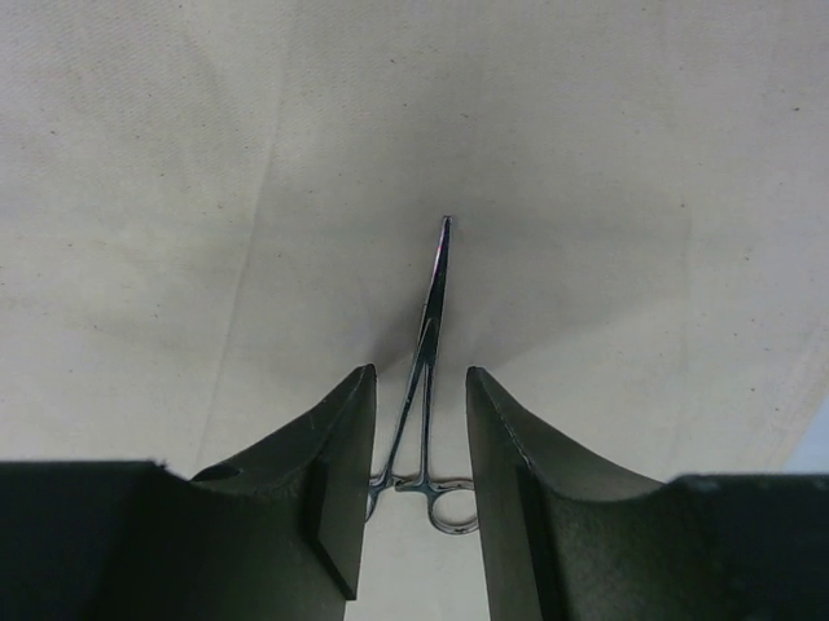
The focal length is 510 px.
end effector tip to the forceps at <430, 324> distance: 17 mm
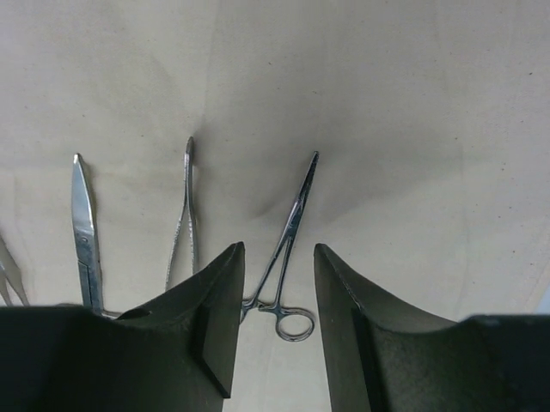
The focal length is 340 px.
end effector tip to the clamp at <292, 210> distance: 21 mm
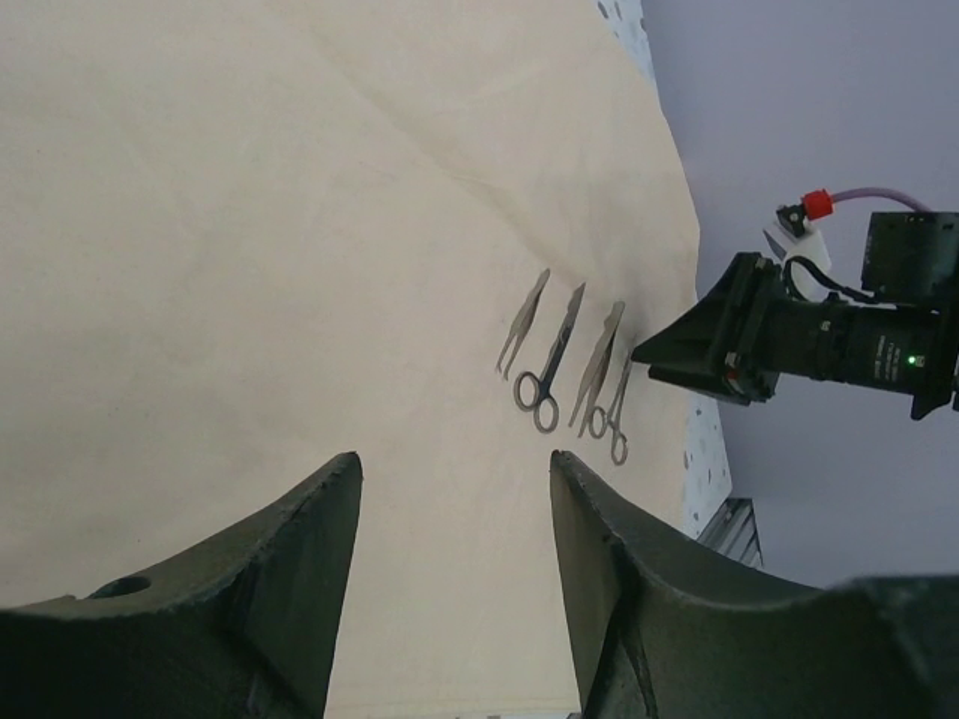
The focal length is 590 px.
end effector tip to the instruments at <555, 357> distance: 303 mm
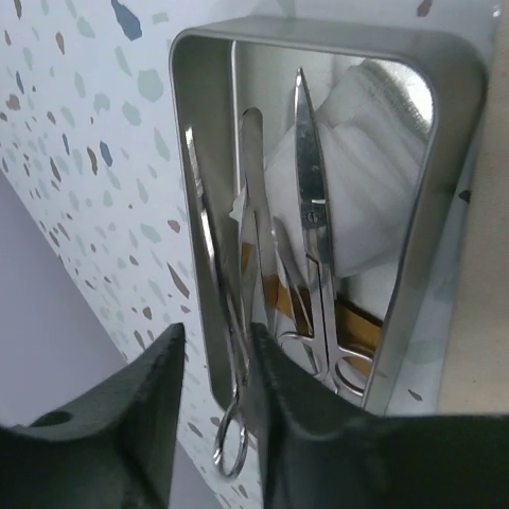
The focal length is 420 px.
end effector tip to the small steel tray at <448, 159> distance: 90 mm
